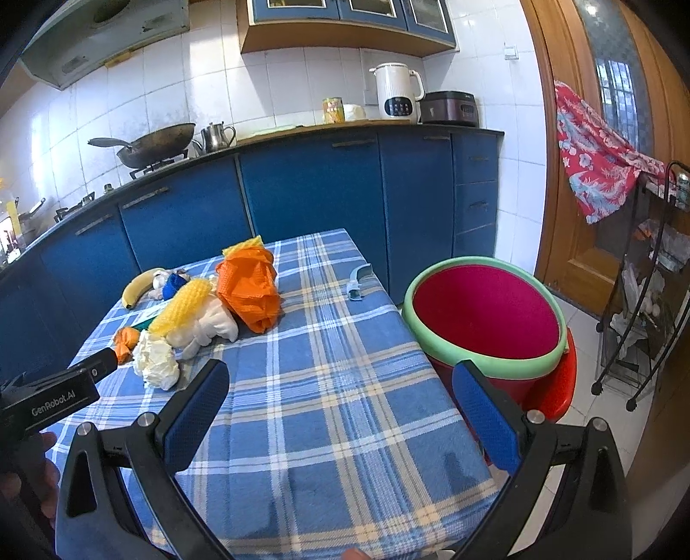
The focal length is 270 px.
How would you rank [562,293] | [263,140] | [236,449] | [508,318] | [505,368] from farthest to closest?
1. [562,293]
2. [263,140]
3. [508,318]
4. [505,368]
5. [236,449]

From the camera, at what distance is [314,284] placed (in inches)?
14.99

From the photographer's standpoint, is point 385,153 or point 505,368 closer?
point 505,368

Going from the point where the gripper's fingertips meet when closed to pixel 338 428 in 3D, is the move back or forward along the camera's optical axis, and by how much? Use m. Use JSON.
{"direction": "forward", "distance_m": 0.052}

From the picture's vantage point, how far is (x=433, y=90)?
125.0 centimetres

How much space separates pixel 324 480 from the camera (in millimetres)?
144

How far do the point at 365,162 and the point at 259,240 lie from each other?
62.4 cm

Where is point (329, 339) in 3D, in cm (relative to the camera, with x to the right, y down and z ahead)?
(-1.4, 5.7, 27.5)

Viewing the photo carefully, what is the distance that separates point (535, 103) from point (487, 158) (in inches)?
16.26

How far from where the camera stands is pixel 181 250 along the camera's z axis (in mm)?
670

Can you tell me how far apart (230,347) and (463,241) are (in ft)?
3.97

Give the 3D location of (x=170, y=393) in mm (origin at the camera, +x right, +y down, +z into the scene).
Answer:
(-182, 115, 220)

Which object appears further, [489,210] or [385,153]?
[489,210]

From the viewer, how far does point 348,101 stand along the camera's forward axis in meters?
1.15

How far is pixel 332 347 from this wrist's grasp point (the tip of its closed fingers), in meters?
0.14

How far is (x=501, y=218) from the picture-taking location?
125.2cm

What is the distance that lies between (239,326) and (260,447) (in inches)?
6.88

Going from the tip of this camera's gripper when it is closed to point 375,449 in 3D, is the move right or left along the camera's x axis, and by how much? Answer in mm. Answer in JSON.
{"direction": "right", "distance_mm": 22}

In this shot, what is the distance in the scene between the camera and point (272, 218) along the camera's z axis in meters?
0.76

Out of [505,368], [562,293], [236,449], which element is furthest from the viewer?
[562,293]

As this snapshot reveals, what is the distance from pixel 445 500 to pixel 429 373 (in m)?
0.12

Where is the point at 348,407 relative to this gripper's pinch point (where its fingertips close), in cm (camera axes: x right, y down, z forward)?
(0.3, 6.2, 6.8)

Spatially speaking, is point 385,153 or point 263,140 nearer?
point 263,140

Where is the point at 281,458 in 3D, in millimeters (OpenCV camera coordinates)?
(-46, 128, 161)

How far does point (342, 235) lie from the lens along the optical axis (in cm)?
55.1

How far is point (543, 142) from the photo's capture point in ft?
2.74

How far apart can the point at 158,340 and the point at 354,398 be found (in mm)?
212
